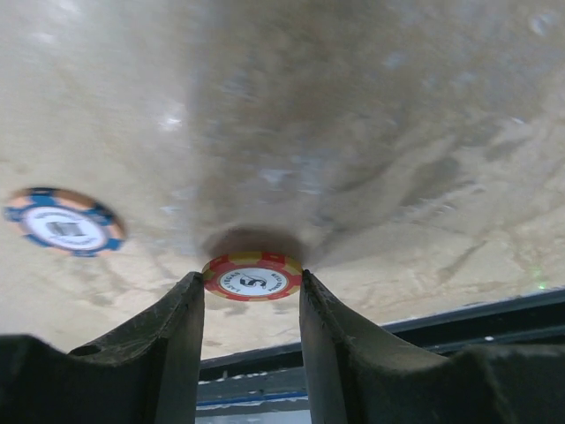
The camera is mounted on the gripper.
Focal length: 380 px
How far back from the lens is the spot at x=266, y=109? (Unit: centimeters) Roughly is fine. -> 9 centimeters
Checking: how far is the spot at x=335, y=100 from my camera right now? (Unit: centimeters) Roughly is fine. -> 9 centimeters
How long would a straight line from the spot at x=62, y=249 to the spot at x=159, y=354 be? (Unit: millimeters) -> 98 millimeters
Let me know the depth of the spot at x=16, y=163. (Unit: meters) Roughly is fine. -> 0.11 meters
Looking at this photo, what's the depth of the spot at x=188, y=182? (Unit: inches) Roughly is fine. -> 5 inches
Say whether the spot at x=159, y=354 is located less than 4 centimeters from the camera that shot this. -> no
